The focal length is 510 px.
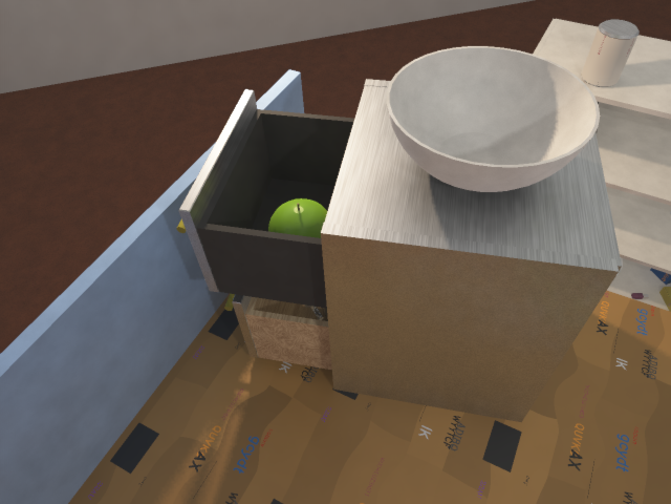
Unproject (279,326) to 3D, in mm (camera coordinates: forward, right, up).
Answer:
(655, -72, -95)

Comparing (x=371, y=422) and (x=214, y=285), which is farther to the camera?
(x=371, y=422)

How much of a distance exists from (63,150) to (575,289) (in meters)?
2.358

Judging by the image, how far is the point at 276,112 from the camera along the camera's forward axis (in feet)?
2.157

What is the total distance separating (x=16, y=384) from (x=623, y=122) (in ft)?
4.562

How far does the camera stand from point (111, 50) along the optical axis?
2.577m

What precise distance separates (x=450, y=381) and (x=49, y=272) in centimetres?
166.9

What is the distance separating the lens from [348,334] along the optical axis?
59.2 centimetres

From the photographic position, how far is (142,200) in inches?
80.55

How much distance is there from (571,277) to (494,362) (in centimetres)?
17.0

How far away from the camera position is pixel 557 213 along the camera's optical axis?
1.542 feet

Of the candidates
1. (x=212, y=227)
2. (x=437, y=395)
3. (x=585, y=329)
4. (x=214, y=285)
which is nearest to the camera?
(x=212, y=227)

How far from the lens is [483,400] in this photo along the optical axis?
25.63 inches

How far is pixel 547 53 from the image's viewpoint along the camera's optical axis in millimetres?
1145

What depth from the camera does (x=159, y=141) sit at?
228.7 cm

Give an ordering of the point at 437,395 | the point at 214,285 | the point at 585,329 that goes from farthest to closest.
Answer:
the point at 585,329
the point at 437,395
the point at 214,285

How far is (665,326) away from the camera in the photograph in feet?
2.503

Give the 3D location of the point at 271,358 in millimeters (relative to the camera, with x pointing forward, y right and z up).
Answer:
(732, -93, -153)

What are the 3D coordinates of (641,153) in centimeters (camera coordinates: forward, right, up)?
(121.4, 72.9, 23.4)

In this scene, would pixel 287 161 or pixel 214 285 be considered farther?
pixel 287 161

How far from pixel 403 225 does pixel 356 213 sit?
45mm

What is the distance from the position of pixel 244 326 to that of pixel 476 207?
34.5 centimetres
